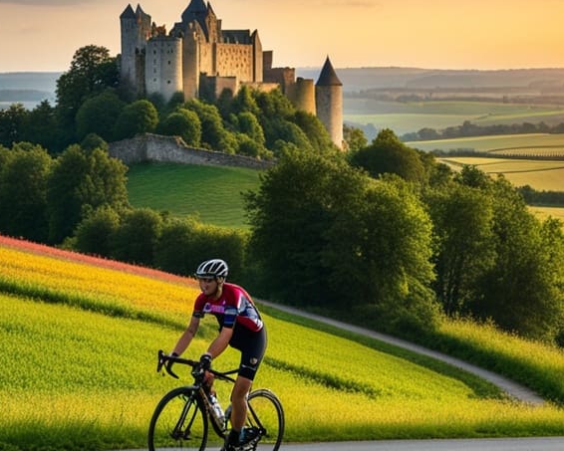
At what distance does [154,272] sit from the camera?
155 feet

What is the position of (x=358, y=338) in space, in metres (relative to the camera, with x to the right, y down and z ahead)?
(3.24, 4.83, 46.72)

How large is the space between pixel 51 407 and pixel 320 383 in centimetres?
1464

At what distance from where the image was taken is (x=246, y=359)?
1261 centimetres

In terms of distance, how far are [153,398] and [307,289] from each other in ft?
137

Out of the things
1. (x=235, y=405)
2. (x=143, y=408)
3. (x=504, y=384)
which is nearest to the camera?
(x=235, y=405)

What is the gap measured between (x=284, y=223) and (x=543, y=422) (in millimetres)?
40625

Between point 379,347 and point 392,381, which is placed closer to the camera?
point 392,381

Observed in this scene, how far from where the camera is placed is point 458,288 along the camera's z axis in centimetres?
7203

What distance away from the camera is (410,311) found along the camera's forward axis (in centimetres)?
5421

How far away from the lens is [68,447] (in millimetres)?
14426

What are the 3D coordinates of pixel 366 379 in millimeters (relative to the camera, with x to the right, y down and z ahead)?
(2482, 4554, 32414)

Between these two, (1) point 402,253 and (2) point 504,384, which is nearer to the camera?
(2) point 504,384

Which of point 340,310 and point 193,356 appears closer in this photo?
point 193,356

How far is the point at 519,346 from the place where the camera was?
157 ft

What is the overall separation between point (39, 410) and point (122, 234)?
62.5 m

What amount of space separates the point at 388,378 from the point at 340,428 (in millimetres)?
16616

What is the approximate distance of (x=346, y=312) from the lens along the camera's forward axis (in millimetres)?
58285

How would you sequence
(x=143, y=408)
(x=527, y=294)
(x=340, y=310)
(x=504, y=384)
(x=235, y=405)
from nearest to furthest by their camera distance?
(x=235, y=405)
(x=143, y=408)
(x=504, y=384)
(x=340, y=310)
(x=527, y=294)

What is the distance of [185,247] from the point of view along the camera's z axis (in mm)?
73588

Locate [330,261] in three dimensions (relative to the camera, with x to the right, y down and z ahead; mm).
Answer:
(2608, 1938, 59408)

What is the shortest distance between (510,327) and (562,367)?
1066 inches

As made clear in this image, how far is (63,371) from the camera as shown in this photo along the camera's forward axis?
2225 cm
